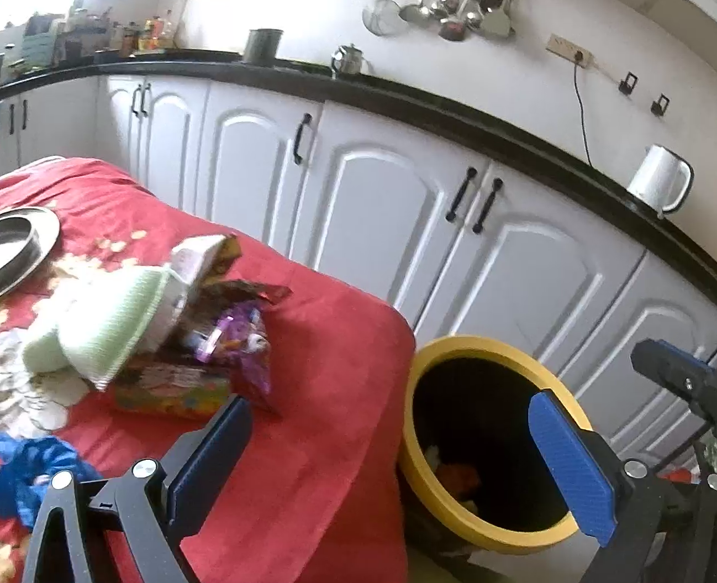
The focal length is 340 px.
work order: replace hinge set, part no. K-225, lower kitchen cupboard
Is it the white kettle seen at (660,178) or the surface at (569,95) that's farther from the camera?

The surface at (569,95).

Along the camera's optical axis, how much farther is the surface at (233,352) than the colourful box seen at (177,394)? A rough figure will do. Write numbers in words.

One inch.

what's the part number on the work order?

K-225

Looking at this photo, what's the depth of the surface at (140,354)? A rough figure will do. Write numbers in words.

Seven inches.

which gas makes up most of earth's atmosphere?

nitrogen

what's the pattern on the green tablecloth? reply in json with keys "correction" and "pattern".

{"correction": "the tablecloth is red, not green", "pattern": "floral"}

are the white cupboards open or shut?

the cupboards are shut.

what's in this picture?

a kitchen with white cupboards and a dark countertop, seen past gripper fingers, with a table under a red cloth holding wrappers and other bits next to a bin.

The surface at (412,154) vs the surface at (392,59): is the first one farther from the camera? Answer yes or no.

No.

